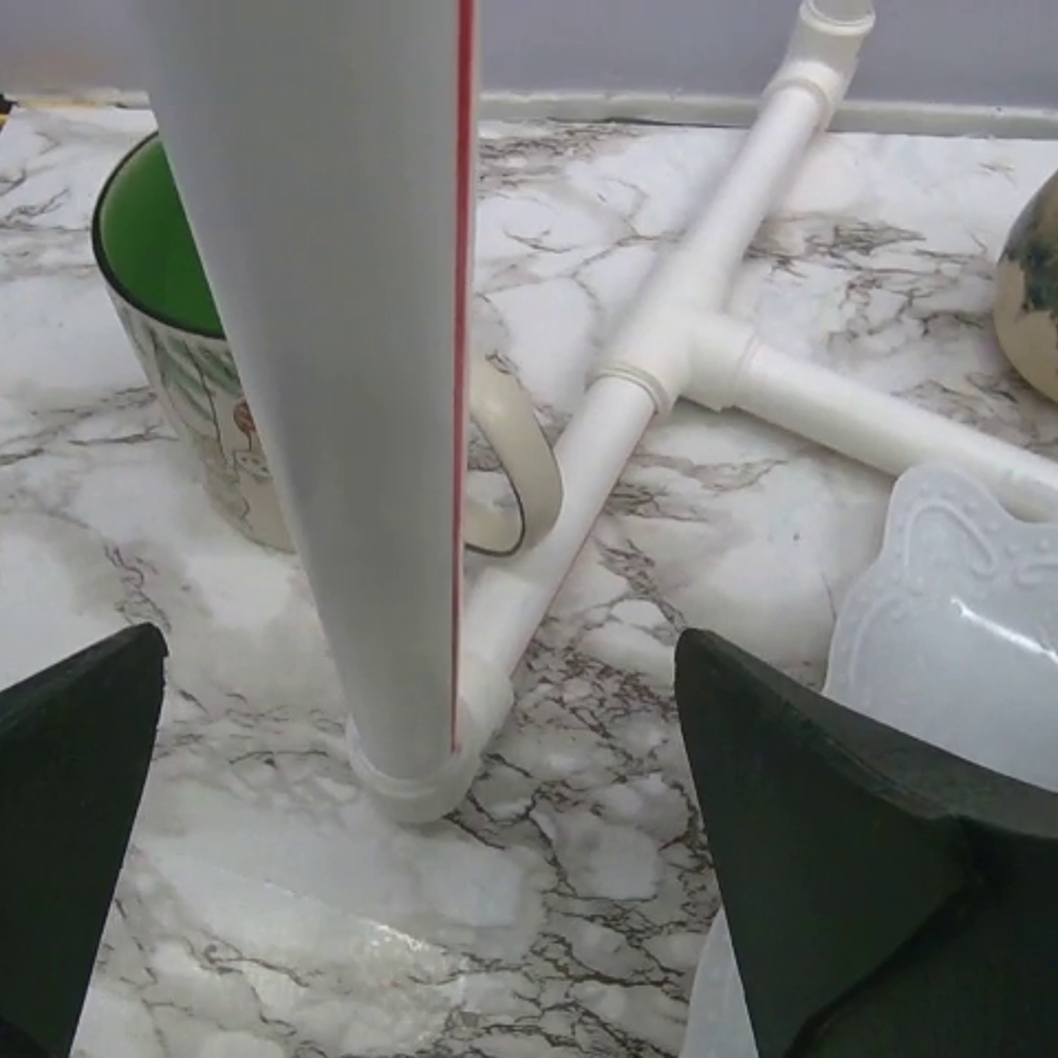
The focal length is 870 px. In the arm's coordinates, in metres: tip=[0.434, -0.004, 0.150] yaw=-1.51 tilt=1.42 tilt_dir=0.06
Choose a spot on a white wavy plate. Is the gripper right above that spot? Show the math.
White wavy plate: at (995, 633)
Where the gripper would land: (417, 649)
Error right in the image ~ 0.189 m
Error up in the image ~ 0.061 m
Image right, in the arm's axes = (cos(yaw), sin(yaw)) = (cos(-1.51), sin(-1.51)) = (0.061, -0.998)
Image up, in the arm's axes = (-sin(yaw), cos(yaw)) = (0.998, 0.061)
Move = error right * image right + error up * image up = 0.189 * (0.061, -0.998) + 0.061 * (0.998, 0.061) = (0.072, -0.185) m
Goal = tip + move = (0.434, -0.004) + (0.072, -0.185) = (0.506, -0.189) m
Distance to move = sqrt(0.072**2 + (-0.185)**2) = 0.199 m
Lined up (within 0.02 m)? 0.199 >= 0.02, so no
